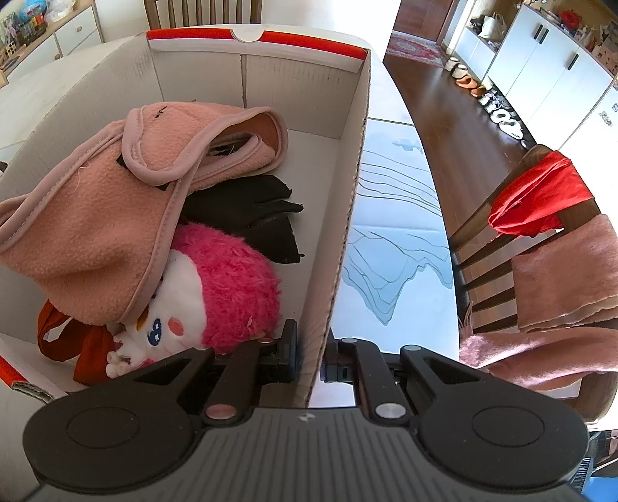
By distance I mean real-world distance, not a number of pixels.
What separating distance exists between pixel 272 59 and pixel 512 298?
547mm

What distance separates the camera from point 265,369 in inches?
3.35

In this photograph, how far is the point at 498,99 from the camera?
1.65 m

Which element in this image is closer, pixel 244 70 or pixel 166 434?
pixel 166 434

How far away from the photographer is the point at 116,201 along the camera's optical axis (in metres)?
0.11

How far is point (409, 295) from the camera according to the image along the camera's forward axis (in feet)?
0.70

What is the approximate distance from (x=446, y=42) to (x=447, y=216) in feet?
7.42

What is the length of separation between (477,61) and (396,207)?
2.66m

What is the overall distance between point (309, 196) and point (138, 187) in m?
0.15

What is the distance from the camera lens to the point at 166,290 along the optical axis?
124mm

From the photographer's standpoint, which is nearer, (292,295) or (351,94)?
(292,295)

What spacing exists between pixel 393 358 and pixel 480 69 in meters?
2.78

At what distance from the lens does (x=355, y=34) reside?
95.5 centimetres

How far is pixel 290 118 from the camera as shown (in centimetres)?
26.2

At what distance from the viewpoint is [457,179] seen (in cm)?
131.1

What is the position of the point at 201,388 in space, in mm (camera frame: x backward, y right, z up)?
(-70, -29, -36)

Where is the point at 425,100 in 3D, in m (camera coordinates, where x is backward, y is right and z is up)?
(-1.608, 0.778, 1.045)

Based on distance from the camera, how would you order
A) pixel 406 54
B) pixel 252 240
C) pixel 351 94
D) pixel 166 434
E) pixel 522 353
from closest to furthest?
pixel 166 434 < pixel 252 240 < pixel 351 94 < pixel 522 353 < pixel 406 54

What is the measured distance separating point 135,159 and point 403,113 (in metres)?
0.31

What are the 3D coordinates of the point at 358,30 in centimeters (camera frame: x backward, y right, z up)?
(-93.4, 21.2, 96.6)

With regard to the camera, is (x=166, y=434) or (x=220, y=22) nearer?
(x=166, y=434)

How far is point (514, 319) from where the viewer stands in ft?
1.41

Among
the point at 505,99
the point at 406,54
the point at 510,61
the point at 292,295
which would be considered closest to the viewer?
the point at 292,295
